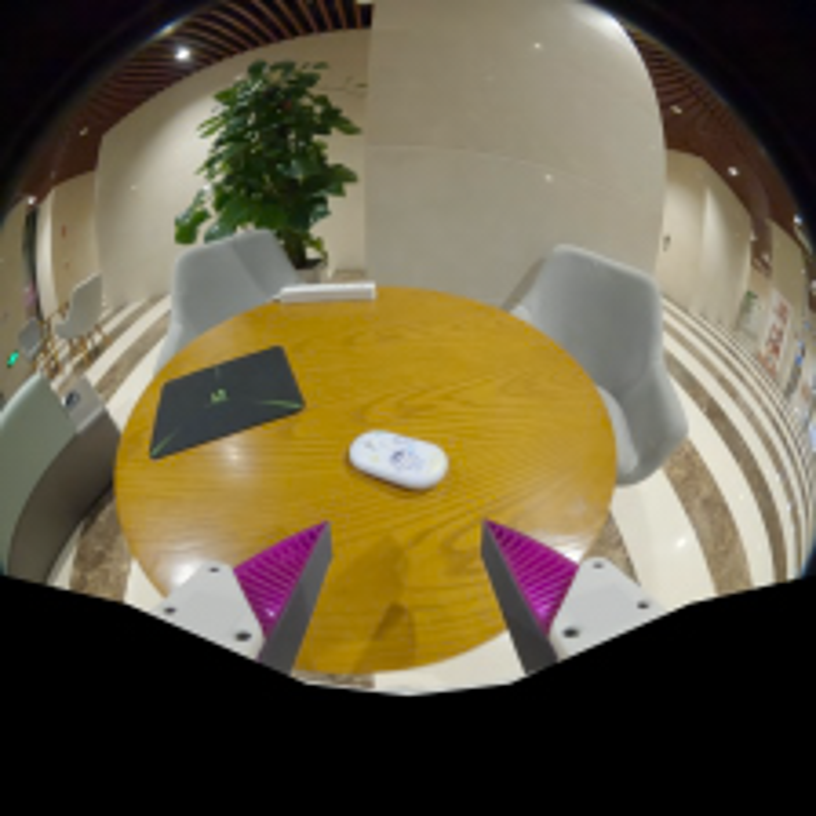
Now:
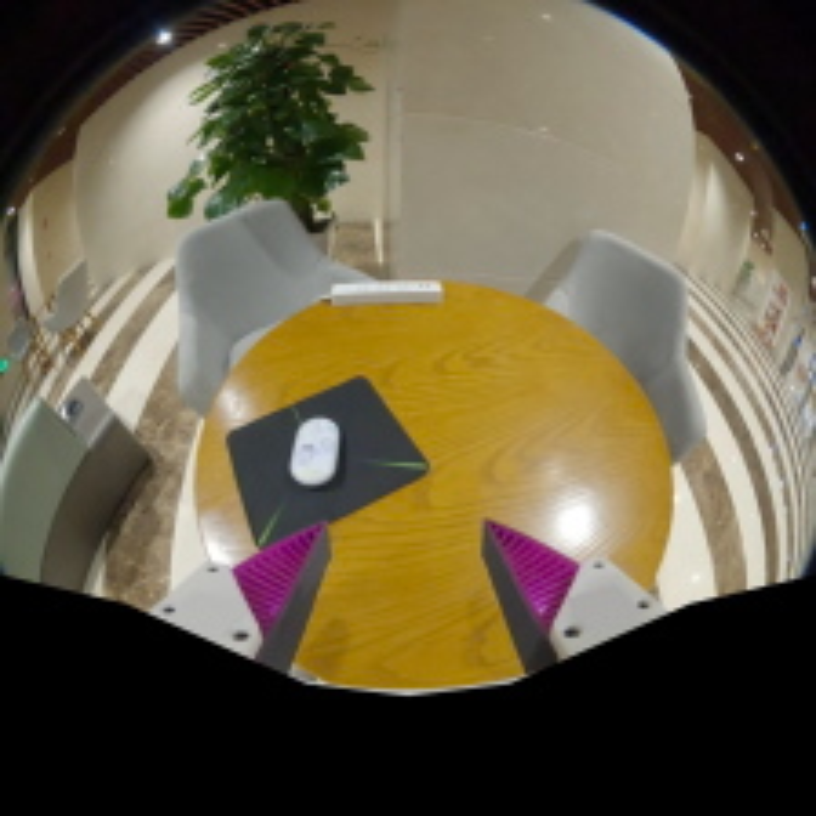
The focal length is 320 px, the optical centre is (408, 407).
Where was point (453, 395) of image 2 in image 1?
[353, 359]
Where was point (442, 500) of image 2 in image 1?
[306, 434]
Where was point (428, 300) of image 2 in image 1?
[362, 297]
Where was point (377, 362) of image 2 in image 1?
[297, 338]
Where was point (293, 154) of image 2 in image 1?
[286, 191]
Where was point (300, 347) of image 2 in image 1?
[241, 331]
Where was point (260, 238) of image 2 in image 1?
[246, 263]
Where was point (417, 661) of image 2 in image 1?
hidden
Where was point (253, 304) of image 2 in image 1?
hidden
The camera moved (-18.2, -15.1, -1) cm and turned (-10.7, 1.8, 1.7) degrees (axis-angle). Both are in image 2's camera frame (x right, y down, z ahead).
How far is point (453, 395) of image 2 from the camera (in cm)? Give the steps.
Match in image 1: (353, 359)
Lens distortion: small
With the camera's turn undone = (353, 359) rotated by (10.7, -1.8, -1.7) degrees = (337, 297)
Disparity in x = 337 - 453 = -116 px
Pixels from centre = 337 - 408 = -71 px
Depth = (focal length × move right - pixels from centre × move ahead) / disparity = (320 × (-18.2) - (-71) × (-1)) / (-116) = (-5824 - 71) / (-116) = -5895 / (-116) = 50.8 cm
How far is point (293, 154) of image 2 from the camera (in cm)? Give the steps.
Match in image 1: (286, 191)
Lens distortion: too large to triangulate
Depth ≈ 110.2 cm
